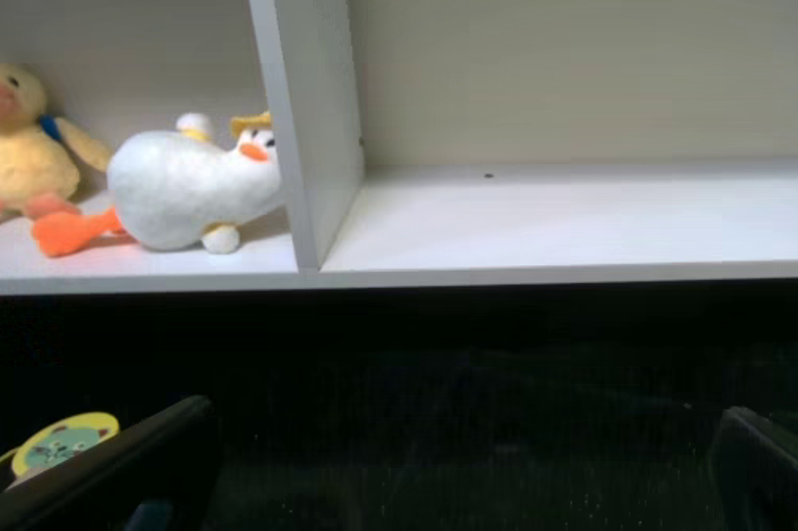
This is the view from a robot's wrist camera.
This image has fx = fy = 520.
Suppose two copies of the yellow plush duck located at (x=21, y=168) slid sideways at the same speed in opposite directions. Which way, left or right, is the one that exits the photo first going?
left

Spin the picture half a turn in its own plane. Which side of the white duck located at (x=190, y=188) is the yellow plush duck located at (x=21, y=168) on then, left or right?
right

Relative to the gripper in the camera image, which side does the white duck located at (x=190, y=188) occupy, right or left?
left

